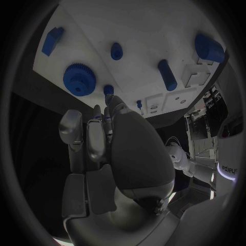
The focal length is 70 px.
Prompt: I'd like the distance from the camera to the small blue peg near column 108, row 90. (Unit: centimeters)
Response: Looks like 13.1 centimeters.

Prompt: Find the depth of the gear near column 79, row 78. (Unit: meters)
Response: About 0.089 meters.

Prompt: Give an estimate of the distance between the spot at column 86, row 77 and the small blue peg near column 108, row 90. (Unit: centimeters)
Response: Roughly 4.8 centimeters in a straight line.

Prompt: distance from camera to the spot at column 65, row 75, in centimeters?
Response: Roughly 7.9 centimeters from the viewpoint.

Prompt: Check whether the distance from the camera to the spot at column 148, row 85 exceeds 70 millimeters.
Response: Yes

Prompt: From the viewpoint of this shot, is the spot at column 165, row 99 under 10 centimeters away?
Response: No

